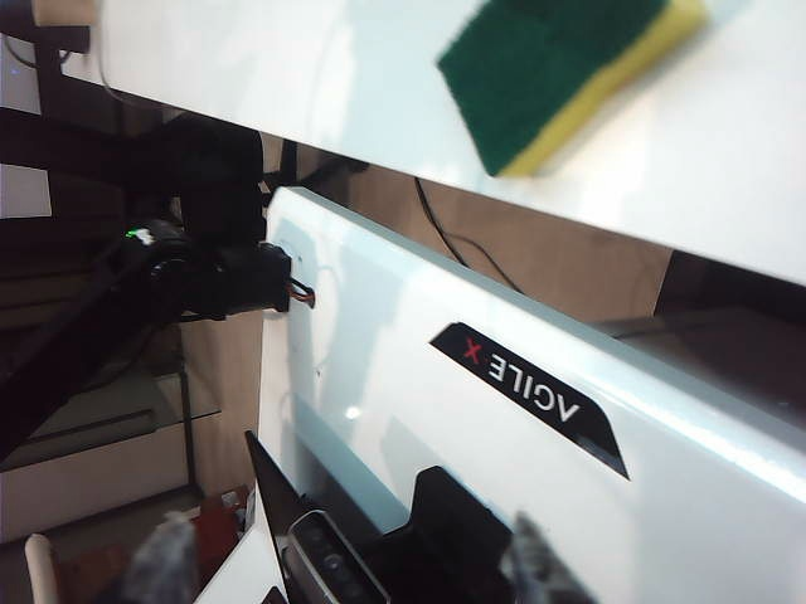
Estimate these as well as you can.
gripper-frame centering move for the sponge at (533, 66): 6 cm right and 4 cm up.
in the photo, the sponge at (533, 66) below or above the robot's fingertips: Above.
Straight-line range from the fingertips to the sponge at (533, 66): 21 cm.
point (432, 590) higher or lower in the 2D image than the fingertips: Lower.
